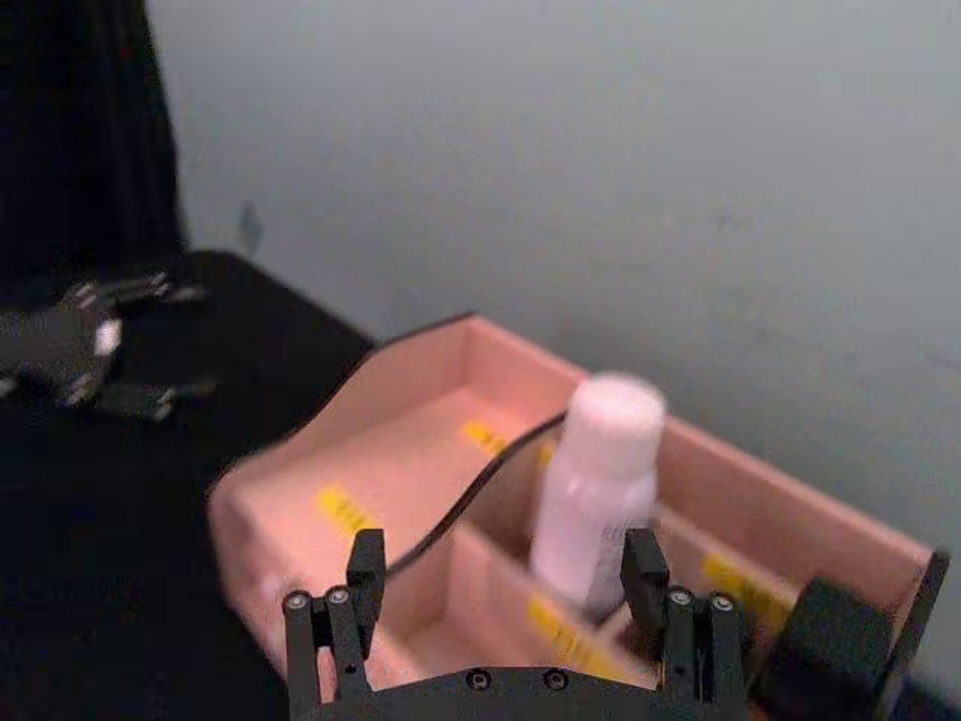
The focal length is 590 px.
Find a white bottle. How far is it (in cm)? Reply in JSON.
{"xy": [598, 494], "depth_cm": 22.1}
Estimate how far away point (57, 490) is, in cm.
41.2
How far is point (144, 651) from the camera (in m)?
0.32
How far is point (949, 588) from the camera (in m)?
0.32
